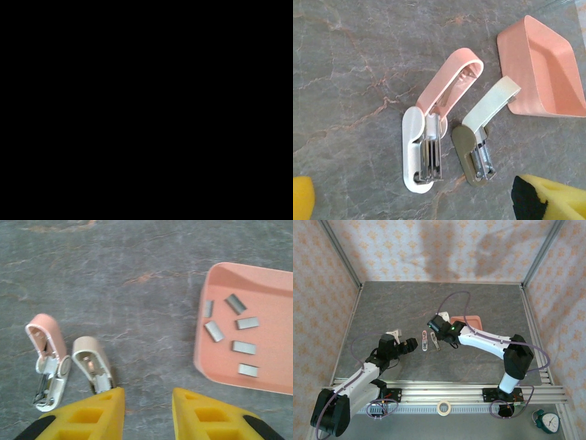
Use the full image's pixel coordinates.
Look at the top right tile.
(1) Determine how far the end effector tips are from the stapler seen at (412, 136).
Solution: 3 inches
